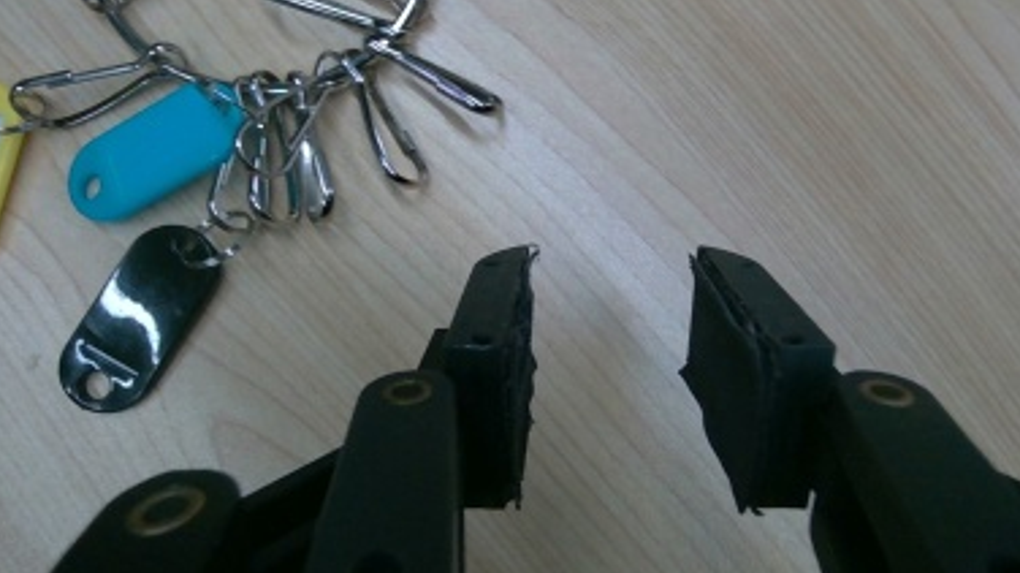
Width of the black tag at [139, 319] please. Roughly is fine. 2 centimetres.
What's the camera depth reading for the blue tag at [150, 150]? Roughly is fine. 14 centimetres.
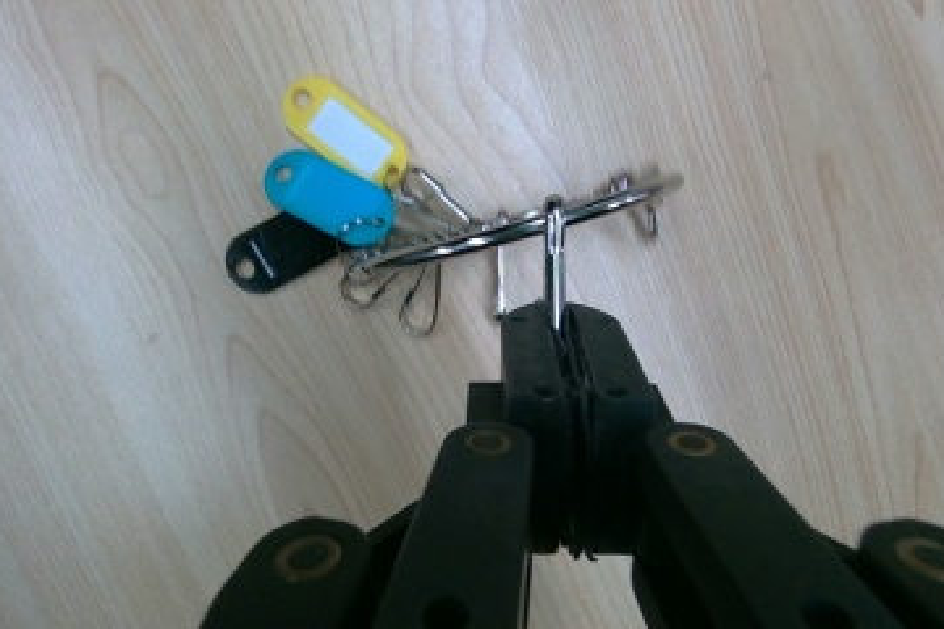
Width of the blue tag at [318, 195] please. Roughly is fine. 2 centimetres.
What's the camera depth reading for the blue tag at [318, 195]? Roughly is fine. 18 centimetres.
